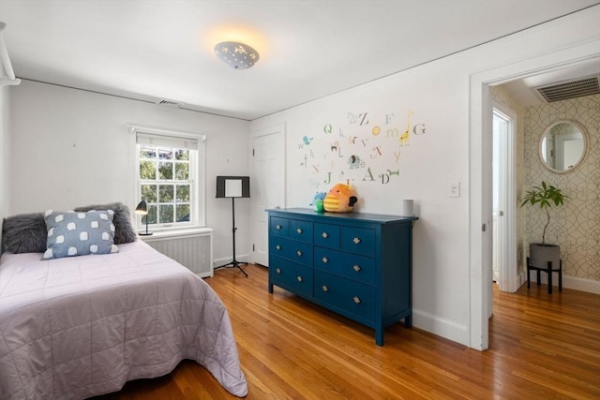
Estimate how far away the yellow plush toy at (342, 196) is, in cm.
296.9
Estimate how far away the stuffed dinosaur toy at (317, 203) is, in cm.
315.9
